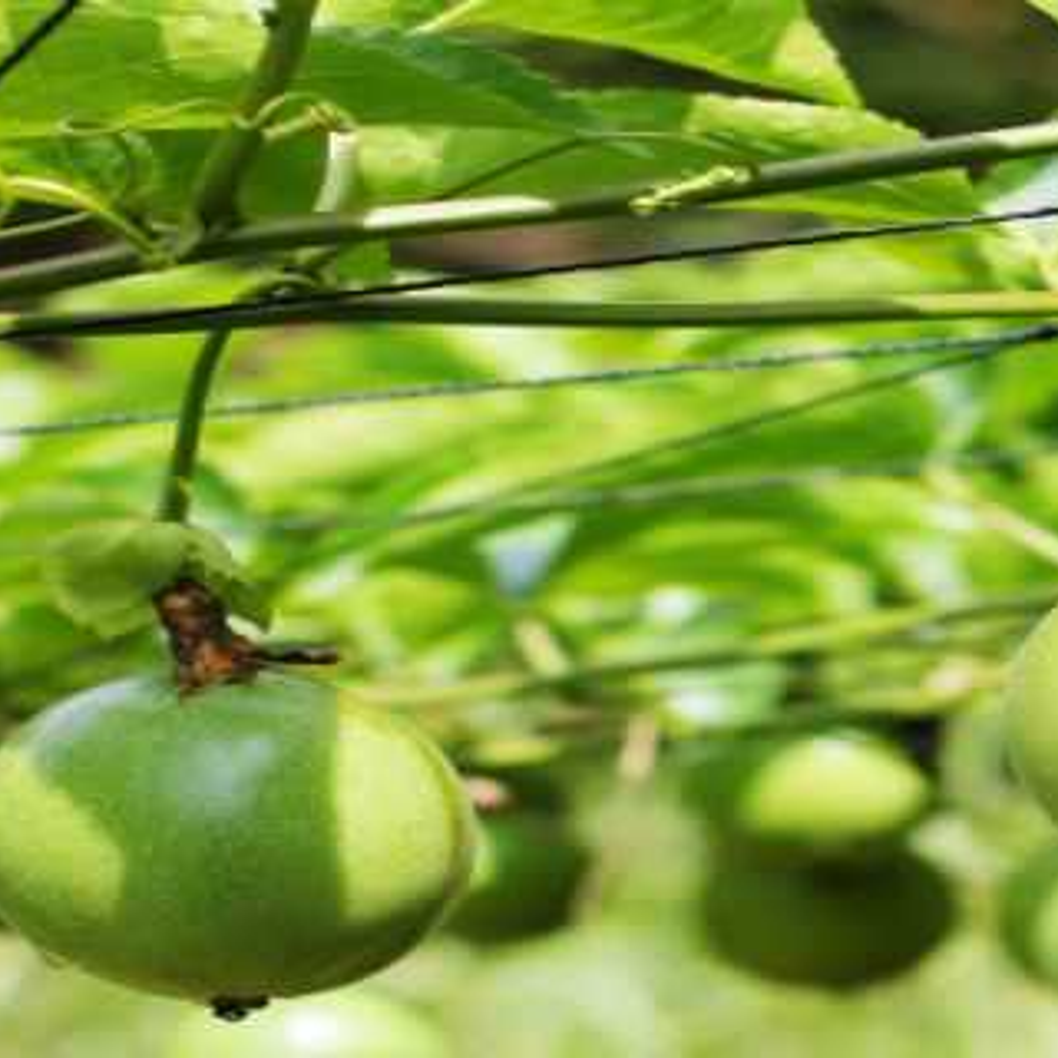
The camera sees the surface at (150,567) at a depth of 60.3 centimetres.
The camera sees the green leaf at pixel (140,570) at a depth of 60.3 centimetres.
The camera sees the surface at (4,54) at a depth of 58.3 centimetres.
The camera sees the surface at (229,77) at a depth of 59.2 centimetres.
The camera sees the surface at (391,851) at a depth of 58.5 centimetres.
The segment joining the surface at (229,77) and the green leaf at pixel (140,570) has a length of 6.3 centimetres.
